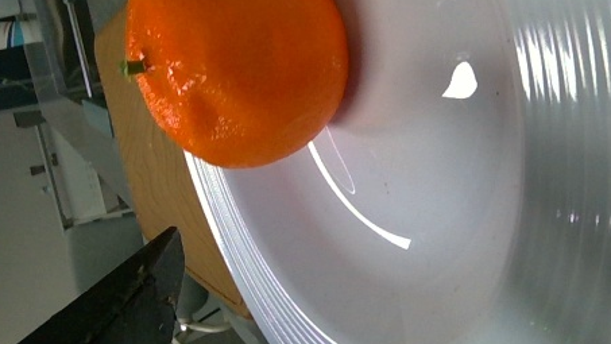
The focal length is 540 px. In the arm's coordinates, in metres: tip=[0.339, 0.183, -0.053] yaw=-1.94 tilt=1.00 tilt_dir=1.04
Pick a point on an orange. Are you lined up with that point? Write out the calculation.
Orange: at (235, 30)
Where the gripper would land, going straight down: (513, 195)
Gap right in the picture: about -0.066 m
Gap up in the picture: about 0.027 m
Picture right, in the arm's axes = (cos(yaw), sin(yaw)) = (cos(-1.94), sin(-1.94)) = (-0.361, -0.933)
Picture up, in the arm's axes = (-sin(yaw), cos(yaw)) = (0.933, -0.361)
Move = gap right * picture right + gap up * picture up = -0.066 * (-0.361, -0.933) + 0.027 * (0.933, -0.361) = (0.049, 0.052) m
Goal = tip + move = (0.339, 0.183) + (0.049, 0.052) = (0.388, 0.235) m
Length of the move = sqrt(0.049^2 + 0.052^2) = 0.071 m
Lined up (within 0.02 m)? 0.071 >= 0.02, so no
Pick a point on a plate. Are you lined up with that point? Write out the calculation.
Plate: at (463, 266)
Where the gripper would land, going straight down: (513, 195)
Gap right in the picture: about -0.010 m
Gap up in the picture: about -0.025 m
Picture right, in the arm's axes = (cos(yaw), sin(yaw)) = (cos(-1.94), sin(-1.94)) = (-0.361, -0.933)
Picture up, in the arm's axes = (-sin(yaw), cos(yaw)) = (0.933, -0.361)
Move = gap right * picture right + gap up * picture up = -0.010 * (-0.361, -0.933) + (-0.025) * (0.933, -0.361) = (-0.020, 0.018) m
Goal = tip + move = (0.339, 0.183) + (-0.020, 0.018) = (0.319, 0.201) m
Length of the move = sqrt((-0.020)^2 + 0.018^2) = 0.027 m
Lined up (within 0.02 m)? 0.027 >= 0.02, so no
